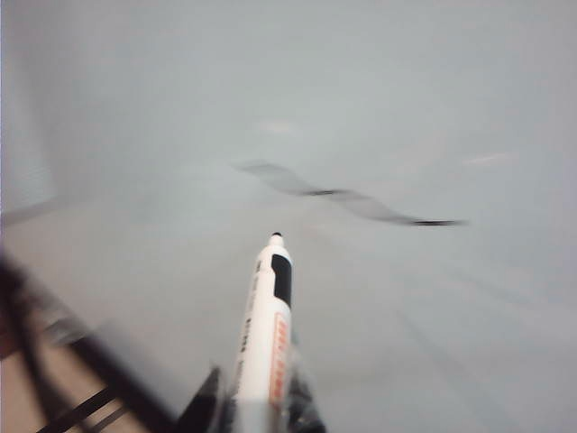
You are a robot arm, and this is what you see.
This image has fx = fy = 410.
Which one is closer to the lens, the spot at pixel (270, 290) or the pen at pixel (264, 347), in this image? the pen at pixel (264, 347)
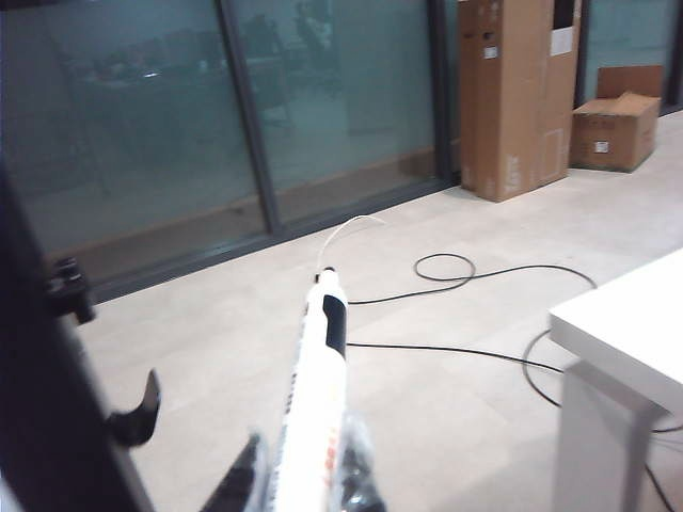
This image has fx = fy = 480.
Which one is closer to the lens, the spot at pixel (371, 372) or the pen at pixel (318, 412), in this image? the pen at pixel (318, 412)
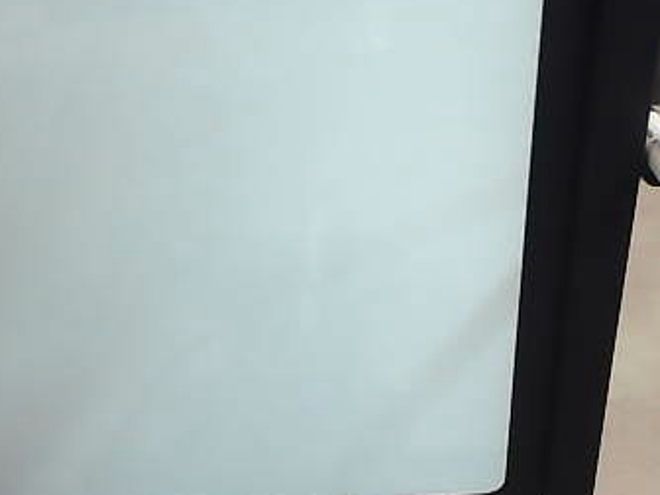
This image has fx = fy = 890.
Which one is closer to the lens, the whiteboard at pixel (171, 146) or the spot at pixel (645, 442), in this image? the whiteboard at pixel (171, 146)
